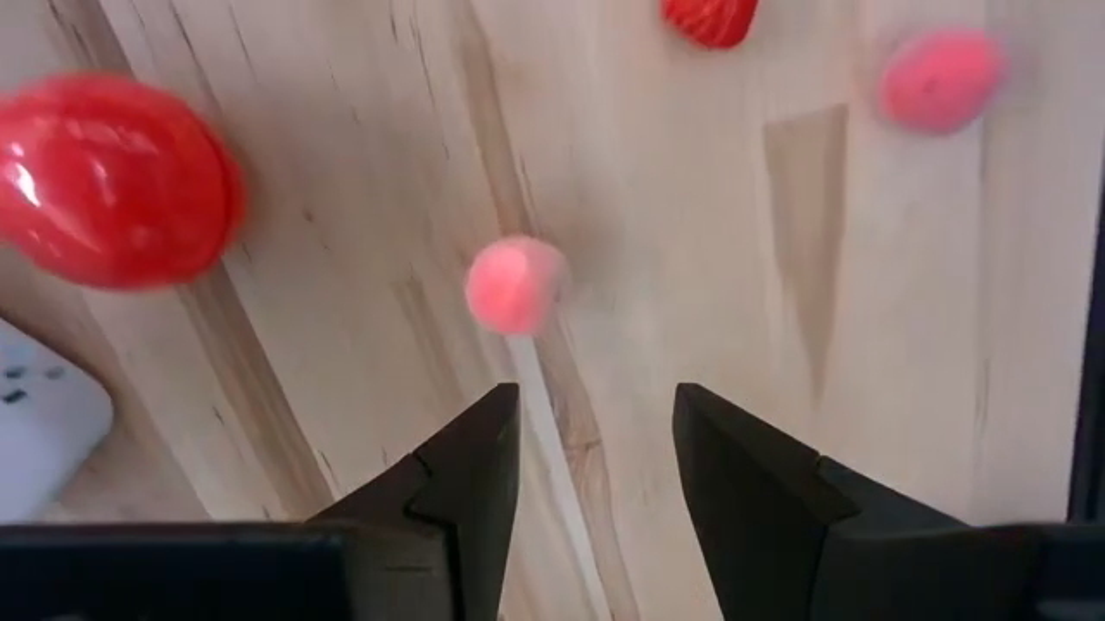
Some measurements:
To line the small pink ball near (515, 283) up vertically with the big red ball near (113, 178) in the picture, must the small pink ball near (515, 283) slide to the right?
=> no
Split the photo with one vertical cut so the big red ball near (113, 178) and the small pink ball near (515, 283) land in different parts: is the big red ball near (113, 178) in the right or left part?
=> left
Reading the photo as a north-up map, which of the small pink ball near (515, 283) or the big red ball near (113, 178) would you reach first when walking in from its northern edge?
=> the big red ball
